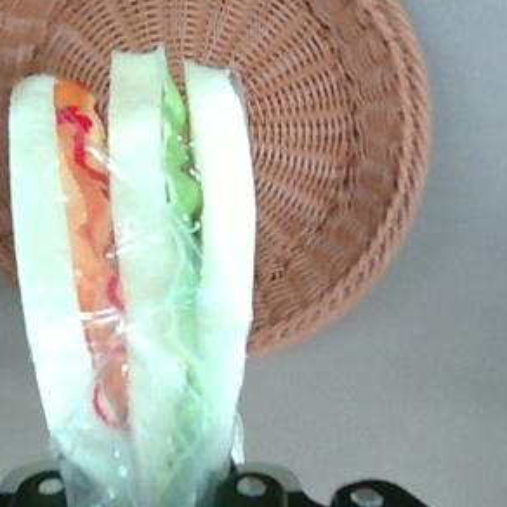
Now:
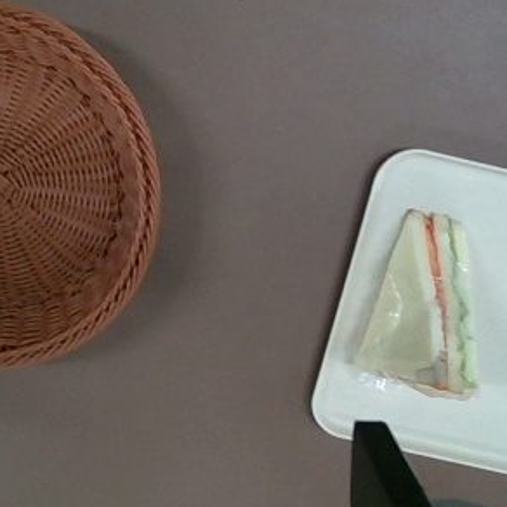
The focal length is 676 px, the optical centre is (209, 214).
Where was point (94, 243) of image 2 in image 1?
[308, 217]
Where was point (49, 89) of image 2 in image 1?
[278, 13]
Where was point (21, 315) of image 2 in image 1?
hidden
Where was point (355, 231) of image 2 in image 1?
out of view
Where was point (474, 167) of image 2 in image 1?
out of view
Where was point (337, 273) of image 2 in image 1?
out of view
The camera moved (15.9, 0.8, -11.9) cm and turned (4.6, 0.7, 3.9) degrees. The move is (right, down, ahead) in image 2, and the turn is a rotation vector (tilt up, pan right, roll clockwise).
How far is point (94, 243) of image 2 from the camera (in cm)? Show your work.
Match in image 1: (308, 217)
Lens distortion: small
Corrected for the turn = (308, 217) rotated by (-4.6, -0.7, -3.9) degrees = (302, 265)
Disparity in x = 302 − 94 = 208 px
Pixels from centre = 302 − 209 = 93 px
Depth = (focal length × move right − pixels from centre × move ahead) / disparity = (676 × 15.9 − 93 × (-11.9)) / 208 = (10748.4 − (-1106.7)) / 208 = 11855.1 / 208 = 57.0 cm
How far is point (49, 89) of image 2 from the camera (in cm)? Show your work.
Match in image 1: (278, 13)
Lens distortion: small
Corrected for the turn = (278, 13) rotated by (-4.6, -0.7, -3.9) degrees = (257, 67)
Disparity in x = 257 − 49 = 208 px
Pixels from centre = 257 − 209 = 48 px
Depth = (focal length × move right − pixels from centre × move ahead) / disparity = (676 × 15.9 − 48 × (-11.9)) / 208 = (10748.4 − (-571.2)) / 208 = 11319.6 / 208 = 54.4 cm
